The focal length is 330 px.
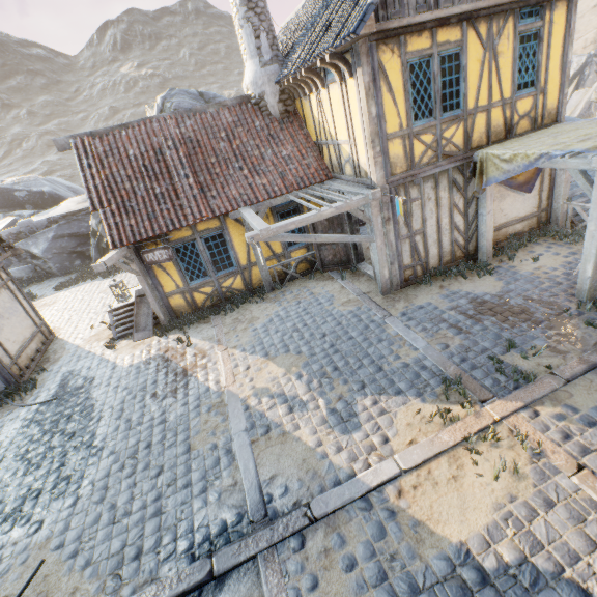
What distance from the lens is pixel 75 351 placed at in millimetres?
10913

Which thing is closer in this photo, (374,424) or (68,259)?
(374,424)

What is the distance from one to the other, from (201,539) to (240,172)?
8.87m

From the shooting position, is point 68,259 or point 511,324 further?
point 68,259

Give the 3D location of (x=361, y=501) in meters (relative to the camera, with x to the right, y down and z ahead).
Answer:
(0.90, 2.85, 4.77)

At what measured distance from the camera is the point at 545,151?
6420 millimetres

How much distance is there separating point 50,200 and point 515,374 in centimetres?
3311

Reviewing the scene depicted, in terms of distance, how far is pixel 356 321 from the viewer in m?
8.45

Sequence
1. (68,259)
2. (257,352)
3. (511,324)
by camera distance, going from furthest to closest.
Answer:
(68,259)
(257,352)
(511,324)

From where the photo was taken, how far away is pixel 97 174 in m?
9.41

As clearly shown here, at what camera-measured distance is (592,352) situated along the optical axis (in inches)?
227

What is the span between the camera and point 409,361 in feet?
22.3

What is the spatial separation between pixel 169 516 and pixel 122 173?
8.72 metres

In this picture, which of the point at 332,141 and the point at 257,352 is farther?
the point at 332,141

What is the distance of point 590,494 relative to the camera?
4.09 m

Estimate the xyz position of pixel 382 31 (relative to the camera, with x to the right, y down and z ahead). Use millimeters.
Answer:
(1657, -5220, 6233)

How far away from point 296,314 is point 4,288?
9.24 meters

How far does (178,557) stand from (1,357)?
8.31m

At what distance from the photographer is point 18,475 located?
22.7ft

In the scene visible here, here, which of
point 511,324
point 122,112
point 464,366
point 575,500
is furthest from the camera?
point 122,112

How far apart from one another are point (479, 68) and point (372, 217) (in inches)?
162

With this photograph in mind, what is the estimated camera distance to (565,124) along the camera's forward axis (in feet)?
26.2

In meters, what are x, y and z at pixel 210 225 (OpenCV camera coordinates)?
(-2.59, -2.21, 9.92)
